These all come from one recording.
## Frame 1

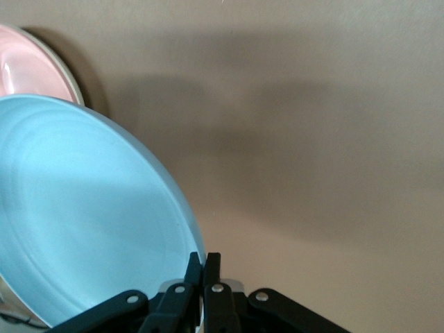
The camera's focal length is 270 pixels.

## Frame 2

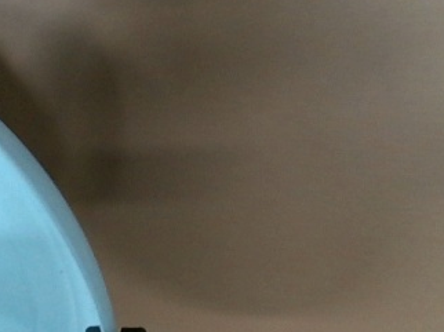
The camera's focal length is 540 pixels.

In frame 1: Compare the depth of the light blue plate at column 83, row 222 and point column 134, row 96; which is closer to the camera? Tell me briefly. The light blue plate at column 83, row 222.
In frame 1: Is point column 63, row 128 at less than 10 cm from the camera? No
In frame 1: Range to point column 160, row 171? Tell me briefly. That's 14.4 cm.
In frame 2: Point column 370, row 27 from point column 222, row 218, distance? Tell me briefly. Roughly 12.6 cm in a straight line.
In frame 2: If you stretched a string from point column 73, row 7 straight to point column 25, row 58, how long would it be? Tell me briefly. Around 4.2 cm, point to point.
